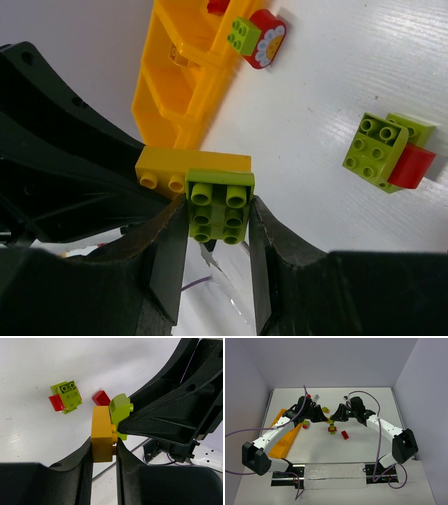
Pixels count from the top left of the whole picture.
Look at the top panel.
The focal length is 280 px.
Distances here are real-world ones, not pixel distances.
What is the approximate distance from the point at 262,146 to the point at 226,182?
270mm

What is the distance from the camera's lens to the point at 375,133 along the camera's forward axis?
0.684 feet

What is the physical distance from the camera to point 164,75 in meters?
0.522

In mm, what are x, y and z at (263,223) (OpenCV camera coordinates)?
(13, 21, 101)

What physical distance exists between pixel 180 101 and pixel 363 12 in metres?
0.320

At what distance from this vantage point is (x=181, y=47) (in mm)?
395

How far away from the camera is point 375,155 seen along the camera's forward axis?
20.6cm

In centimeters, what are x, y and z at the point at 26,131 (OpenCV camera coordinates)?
(-9.9, -1.7, 13.3)

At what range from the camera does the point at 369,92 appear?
261 millimetres

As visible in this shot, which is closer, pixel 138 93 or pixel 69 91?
pixel 69 91

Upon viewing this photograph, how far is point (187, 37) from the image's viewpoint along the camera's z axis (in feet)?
1.321

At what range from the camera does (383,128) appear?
19.7cm

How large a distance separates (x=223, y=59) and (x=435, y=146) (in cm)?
28.2

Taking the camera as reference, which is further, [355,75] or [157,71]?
[157,71]

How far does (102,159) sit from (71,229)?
0.151ft

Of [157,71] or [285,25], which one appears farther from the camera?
[157,71]

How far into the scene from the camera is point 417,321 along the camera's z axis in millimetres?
29
